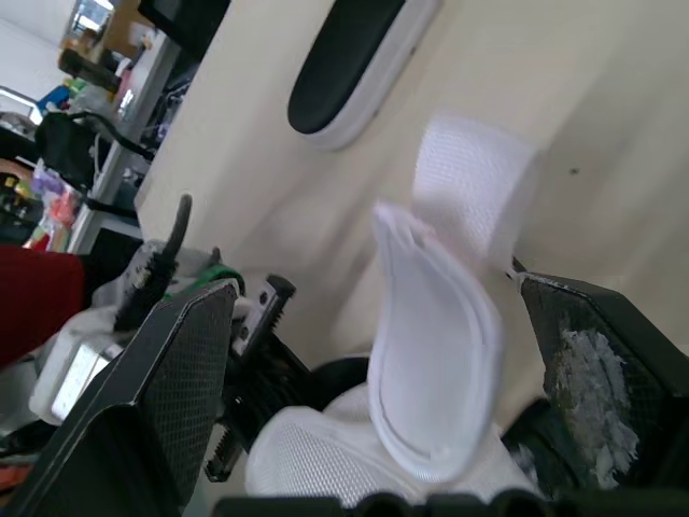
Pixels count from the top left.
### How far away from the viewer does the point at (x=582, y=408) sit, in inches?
roughly 3.0 in

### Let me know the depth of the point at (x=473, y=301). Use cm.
roughly 9.3 cm

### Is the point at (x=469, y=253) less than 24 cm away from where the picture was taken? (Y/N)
Y

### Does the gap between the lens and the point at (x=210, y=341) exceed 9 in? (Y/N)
N

